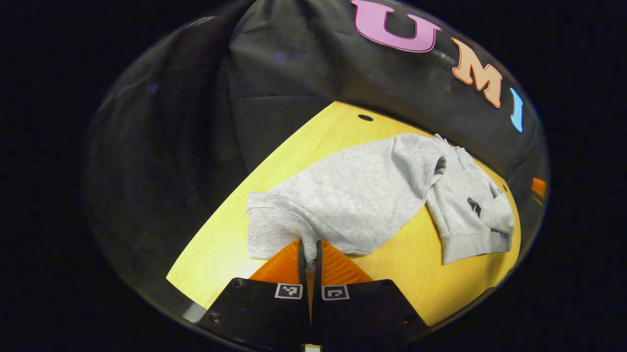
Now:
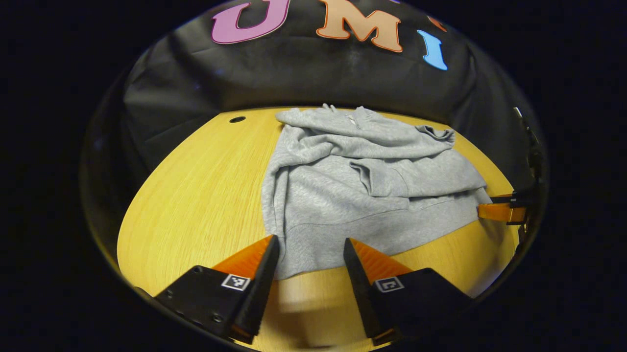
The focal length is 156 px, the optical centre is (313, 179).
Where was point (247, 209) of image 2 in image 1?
[427, 217]
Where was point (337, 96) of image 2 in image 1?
[447, 130]
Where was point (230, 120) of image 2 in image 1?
[358, 115]
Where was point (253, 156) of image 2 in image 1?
hidden
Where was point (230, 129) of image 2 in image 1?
[370, 129]
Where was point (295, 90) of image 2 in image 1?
[419, 111]
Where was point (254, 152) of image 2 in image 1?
hidden
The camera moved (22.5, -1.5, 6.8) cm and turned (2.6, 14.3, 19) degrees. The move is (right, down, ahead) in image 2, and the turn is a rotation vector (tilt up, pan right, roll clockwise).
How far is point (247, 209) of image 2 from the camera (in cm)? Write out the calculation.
In image 1: (427, 217)
Lens distortion: too large to triangulate
Depth ≈ 17.1 cm
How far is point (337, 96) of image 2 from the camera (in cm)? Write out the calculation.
In image 1: (447, 130)
Lens distortion: too large to triangulate
Depth ≈ 47.1 cm
